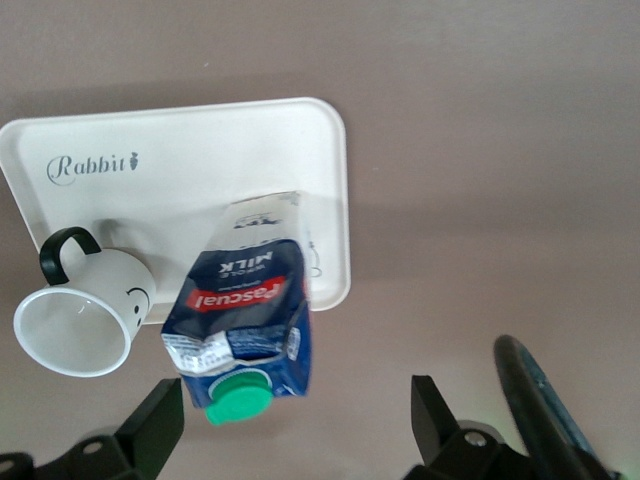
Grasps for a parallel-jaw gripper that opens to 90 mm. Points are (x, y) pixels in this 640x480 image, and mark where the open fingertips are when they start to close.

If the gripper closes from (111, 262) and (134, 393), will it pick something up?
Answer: No

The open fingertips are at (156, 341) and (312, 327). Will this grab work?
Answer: Yes

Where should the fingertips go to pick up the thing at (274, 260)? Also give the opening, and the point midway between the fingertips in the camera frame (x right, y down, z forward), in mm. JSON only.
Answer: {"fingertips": [[160, 347], [316, 341]], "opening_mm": 85, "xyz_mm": [-46, 56, 211]}

